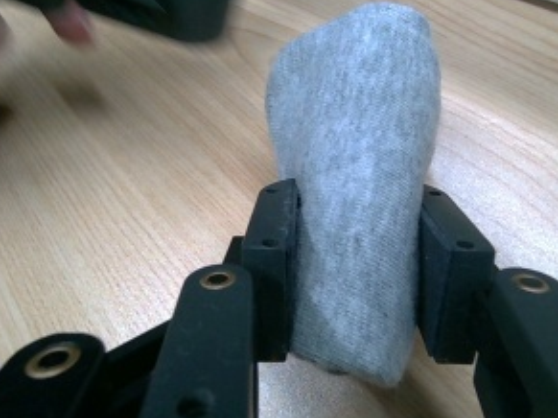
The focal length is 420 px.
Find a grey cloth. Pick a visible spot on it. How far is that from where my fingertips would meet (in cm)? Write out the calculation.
Where the fingertips would meet: at (348, 233), depth: about 11.2 cm
Grey cloth: at (353, 81), depth: about 8.4 cm
Ahead = object depth - fingertip depth = 8.4 - 11.2 = -2.8 cm
Right of the fingertips: about -0.1 cm
Down from the fingertips: about -3.3 cm
Straight-line distance = sqrt(ahead^2 + right^2 + down^2) = sqrt((-2.8)^2 + (-0.1)^2 + (-3.3)^2) = 4.3 cm
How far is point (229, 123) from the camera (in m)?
0.154
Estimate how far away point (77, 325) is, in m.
0.130
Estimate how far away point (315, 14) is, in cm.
17.1
